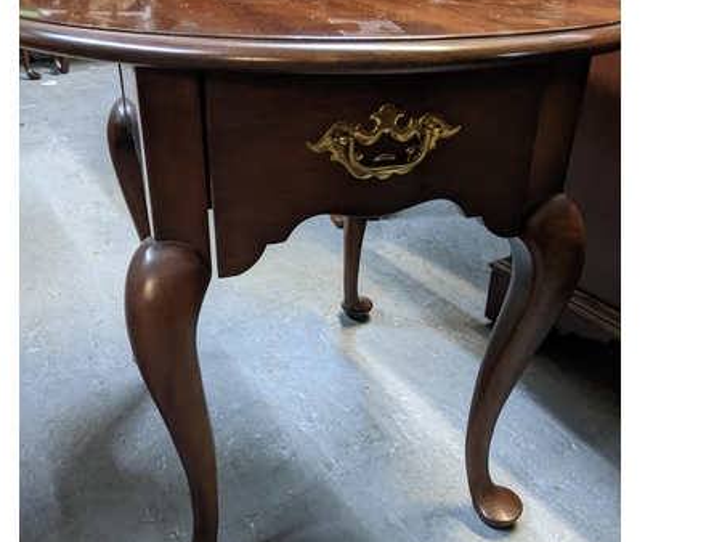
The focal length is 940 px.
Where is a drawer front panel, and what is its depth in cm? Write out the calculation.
Position in the image: (366, 149)
Opposite edges: (212, 169), (536, 127)
Size in the image = √((536 − 212)² + (169 − 127)²) = 327 px
True size ≈ 29.4 cm
Distance = focal length × true size ÷ size in the image = 940 × 29.4 ÷ 327 = 84.5 cm
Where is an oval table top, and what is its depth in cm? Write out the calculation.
Position in the image: (308, 16)
Opposite edges: (20, 12), (616, 21)
Size in the image = √((616 − 20)² + (21 − 12)²) = 596 px
True size ≈ 52.6 cm
Distance = focal length × true size ÷ size in the image = 940 × 52.6 ÷ 596 = 83.0 cm
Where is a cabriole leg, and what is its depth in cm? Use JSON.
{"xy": [177, 396], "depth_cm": 91.4}
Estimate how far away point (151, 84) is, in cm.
78.2
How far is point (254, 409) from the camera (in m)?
1.37
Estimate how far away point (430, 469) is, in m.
1.26
